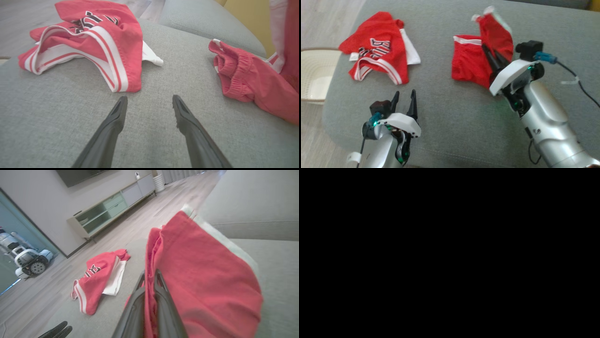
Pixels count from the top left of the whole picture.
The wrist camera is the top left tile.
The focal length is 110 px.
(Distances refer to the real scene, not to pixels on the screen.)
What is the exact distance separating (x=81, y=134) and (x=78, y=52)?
11.6 cm

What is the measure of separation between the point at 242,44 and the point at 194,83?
520 millimetres

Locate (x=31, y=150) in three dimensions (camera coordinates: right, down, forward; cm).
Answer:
(-11.3, 5.8, 10.2)

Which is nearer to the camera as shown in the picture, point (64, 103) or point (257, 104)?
point (64, 103)

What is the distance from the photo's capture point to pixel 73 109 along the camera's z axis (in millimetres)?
129

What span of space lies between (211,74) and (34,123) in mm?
261

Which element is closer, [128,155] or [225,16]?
[128,155]

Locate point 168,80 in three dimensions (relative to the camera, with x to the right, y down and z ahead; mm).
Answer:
(30, -13, 178)

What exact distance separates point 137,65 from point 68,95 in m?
0.09

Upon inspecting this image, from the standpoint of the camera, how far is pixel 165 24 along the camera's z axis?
0.53 m

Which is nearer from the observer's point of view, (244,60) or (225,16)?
(244,60)

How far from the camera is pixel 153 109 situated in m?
0.14

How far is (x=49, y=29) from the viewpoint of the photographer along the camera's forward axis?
0.14 metres

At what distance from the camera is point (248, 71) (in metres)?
0.15

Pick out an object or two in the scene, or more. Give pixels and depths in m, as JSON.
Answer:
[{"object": "shorts", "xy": [248, 76], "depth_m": 0.158}]

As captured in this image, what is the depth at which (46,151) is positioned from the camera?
10.4 cm

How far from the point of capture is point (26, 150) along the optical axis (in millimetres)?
101

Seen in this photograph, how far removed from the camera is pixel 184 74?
0.642 feet
